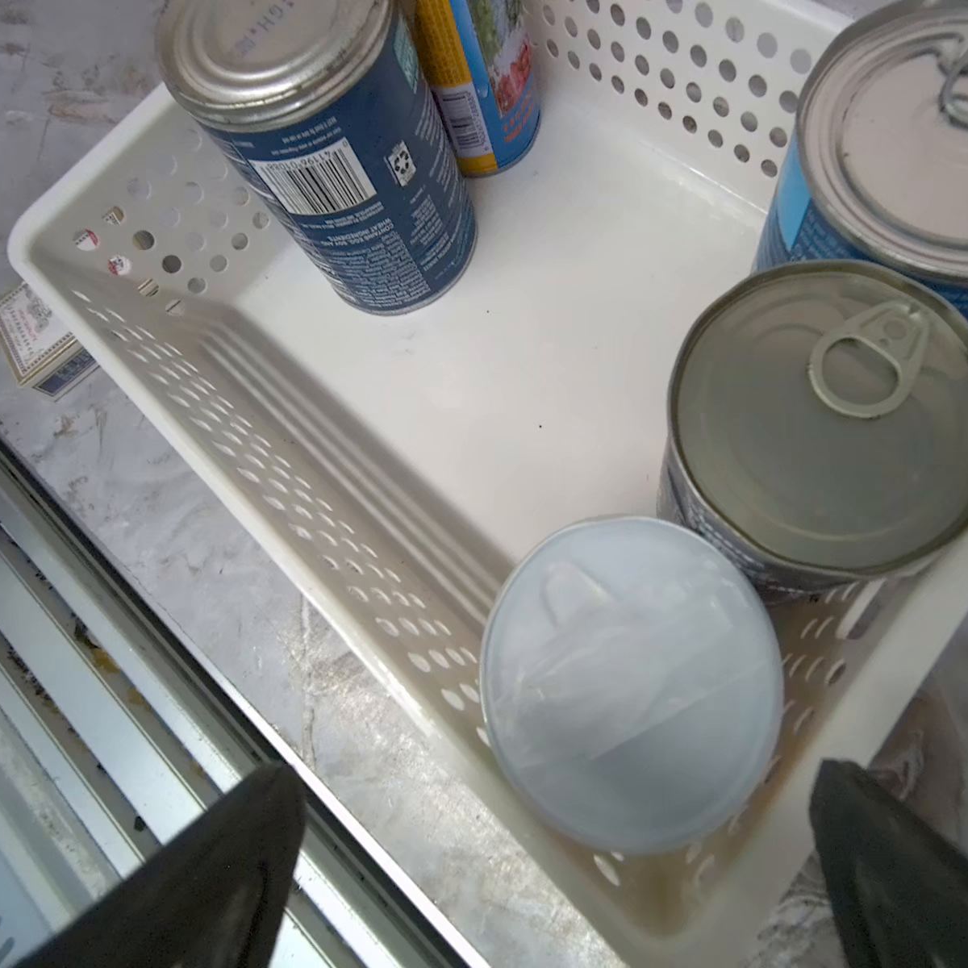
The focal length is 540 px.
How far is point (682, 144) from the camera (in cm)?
26.9
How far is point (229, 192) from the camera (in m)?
0.26
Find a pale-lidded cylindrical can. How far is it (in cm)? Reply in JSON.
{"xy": [300, 82], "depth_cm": 17.5}
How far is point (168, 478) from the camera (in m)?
0.27
